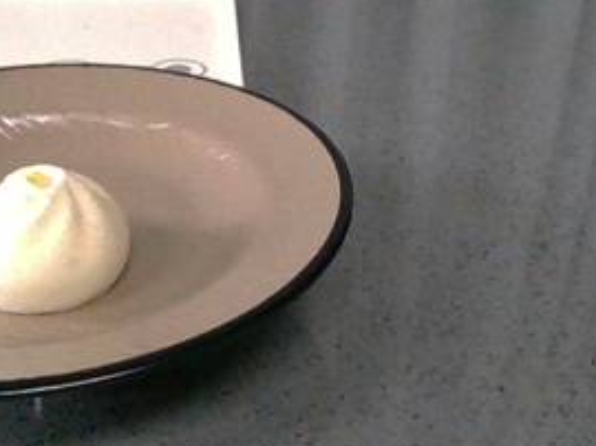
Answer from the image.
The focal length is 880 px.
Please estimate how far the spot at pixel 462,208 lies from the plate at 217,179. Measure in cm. 12cm.
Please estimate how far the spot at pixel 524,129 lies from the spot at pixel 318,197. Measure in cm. 22cm.
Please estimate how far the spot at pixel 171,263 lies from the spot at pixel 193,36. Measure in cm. 31cm.
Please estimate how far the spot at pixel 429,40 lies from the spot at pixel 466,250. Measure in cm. 27cm.
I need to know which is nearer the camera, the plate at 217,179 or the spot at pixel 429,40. The plate at 217,179.
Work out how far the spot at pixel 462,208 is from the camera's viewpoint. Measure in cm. 40cm.
